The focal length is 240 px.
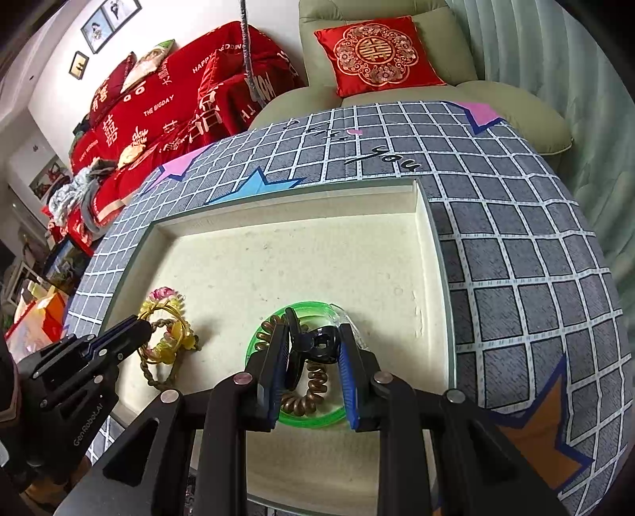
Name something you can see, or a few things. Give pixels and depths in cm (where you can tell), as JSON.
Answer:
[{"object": "black clip", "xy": [313, 343], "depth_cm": 11.8}, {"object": "green ring", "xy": [310, 422]}, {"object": "brown spiral hair tie", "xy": [306, 397]}]

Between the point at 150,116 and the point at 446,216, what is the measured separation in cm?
190.9

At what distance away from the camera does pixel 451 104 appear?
29.4 centimetres

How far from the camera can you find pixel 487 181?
0.620ft

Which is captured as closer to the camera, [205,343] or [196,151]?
[205,343]

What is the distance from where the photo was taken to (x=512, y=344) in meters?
0.112

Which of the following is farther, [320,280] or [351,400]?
[320,280]

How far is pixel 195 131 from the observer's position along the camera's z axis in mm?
757

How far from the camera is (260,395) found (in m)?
0.069

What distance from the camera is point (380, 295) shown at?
0.158 metres

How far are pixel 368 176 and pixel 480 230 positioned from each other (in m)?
0.123

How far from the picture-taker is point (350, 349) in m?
0.093

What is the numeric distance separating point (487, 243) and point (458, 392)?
14.2cm

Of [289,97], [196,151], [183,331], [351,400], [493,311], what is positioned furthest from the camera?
[289,97]

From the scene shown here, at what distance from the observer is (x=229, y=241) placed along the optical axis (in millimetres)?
229

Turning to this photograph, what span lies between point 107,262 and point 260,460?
0.404 m

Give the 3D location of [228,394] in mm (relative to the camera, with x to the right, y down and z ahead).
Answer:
(-26, 38, 66)

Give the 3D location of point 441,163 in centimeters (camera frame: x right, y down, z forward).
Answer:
(14.0, -11.6, 21.7)
